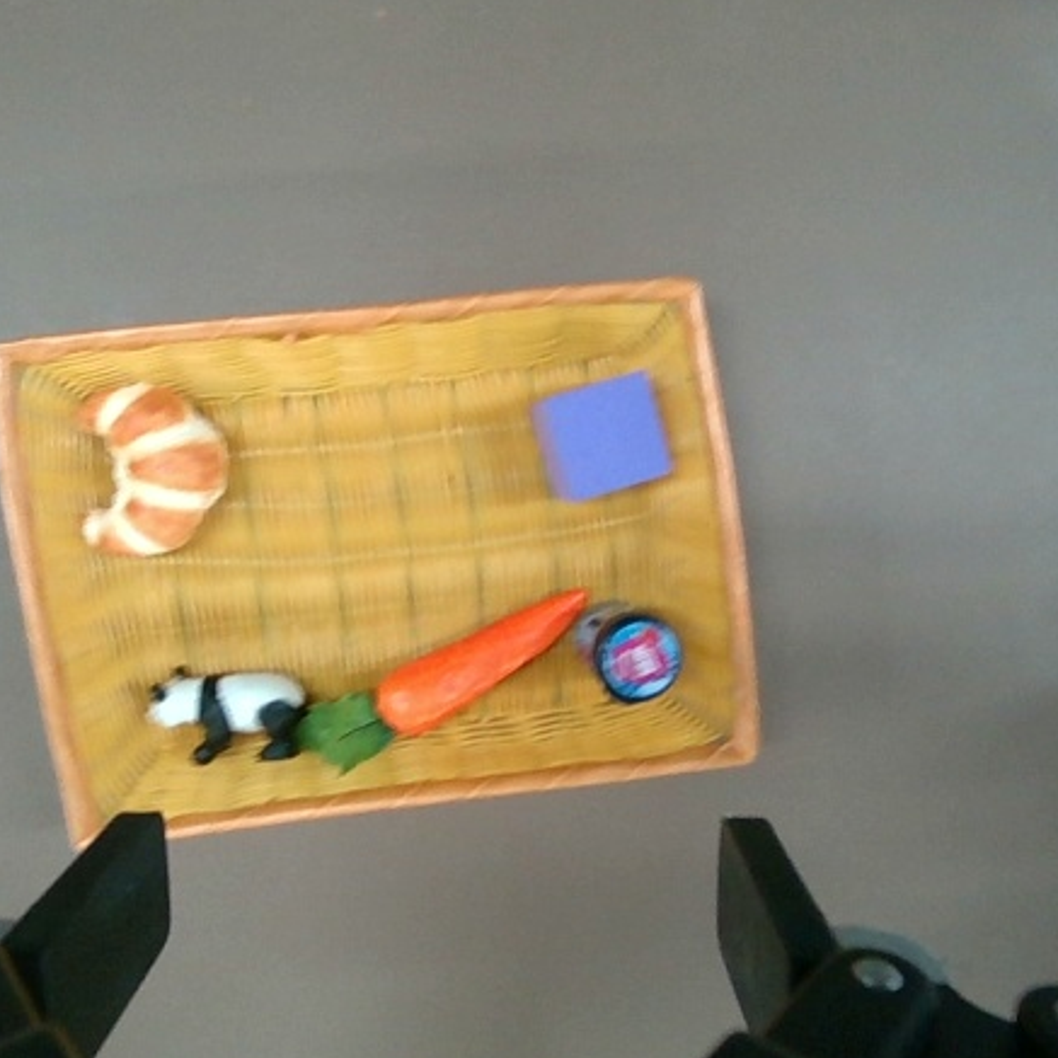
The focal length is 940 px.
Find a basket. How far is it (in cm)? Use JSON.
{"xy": [388, 519], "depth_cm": 57.9}
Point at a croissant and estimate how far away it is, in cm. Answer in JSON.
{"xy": [168, 449], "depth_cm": 52.0}
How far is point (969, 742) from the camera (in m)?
0.622
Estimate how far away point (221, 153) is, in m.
0.561
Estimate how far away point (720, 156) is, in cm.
58.6
